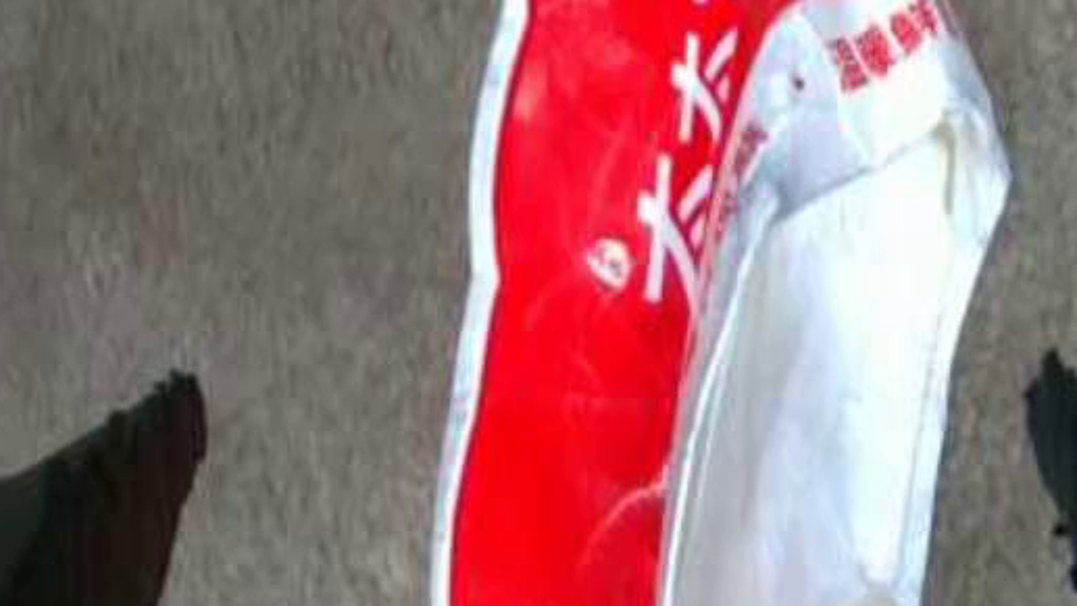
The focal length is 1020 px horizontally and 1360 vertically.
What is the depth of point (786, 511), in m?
0.191
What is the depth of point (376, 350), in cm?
26.0
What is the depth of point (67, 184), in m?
0.300
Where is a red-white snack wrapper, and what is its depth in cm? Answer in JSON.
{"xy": [742, 171], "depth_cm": 15.0}
